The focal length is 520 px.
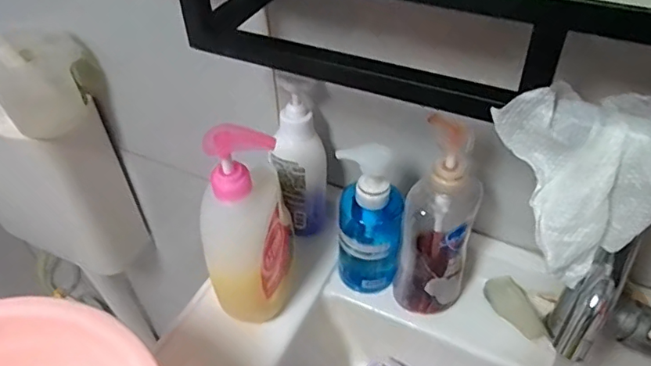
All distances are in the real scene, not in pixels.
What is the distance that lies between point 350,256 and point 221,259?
0.16 metres

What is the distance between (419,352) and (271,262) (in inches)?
9.17

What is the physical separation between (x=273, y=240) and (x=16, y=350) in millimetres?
247

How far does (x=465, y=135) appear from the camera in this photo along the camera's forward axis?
1.496ft

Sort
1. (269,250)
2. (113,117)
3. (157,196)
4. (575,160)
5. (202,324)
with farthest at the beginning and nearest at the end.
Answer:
(157,196) > (113,117) > (202,324) > (269,250) > (575,160)

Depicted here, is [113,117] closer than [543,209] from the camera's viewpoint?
No

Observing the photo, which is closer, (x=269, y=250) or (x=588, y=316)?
(x=588, y=316)

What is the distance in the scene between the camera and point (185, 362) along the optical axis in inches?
21.40

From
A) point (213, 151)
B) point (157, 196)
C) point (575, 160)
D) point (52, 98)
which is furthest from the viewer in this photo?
point (157, 196)

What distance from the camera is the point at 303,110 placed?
1.879ft

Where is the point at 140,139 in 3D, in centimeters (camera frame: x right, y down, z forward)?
(-31.9, -7.5, 89.9)

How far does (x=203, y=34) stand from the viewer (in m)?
0.46

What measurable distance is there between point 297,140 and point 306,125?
0.02 meters

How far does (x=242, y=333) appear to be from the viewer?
569mm

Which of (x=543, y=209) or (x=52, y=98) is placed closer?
(x=543, y=209)

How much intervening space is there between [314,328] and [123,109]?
1.627ft

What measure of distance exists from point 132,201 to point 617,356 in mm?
807

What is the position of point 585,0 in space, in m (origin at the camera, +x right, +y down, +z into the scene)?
(0.149, -0.104, 0.298)

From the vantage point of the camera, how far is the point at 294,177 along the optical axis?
601mm

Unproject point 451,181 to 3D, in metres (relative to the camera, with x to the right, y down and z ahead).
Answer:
(0.116, -0.002, 0.478)

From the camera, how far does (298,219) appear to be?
0.64 metres

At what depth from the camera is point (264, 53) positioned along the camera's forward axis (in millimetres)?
441

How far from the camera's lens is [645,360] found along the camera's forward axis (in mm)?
525
